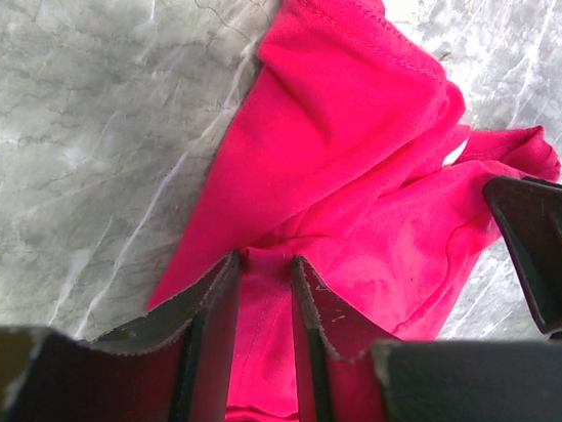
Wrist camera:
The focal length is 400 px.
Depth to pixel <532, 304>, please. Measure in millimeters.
178 mm.

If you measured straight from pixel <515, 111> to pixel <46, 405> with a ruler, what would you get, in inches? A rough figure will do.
12 in.

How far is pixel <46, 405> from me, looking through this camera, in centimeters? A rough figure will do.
3 cm.

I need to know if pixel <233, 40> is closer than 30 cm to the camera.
Yes.

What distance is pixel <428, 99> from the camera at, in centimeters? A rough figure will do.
15 cm.

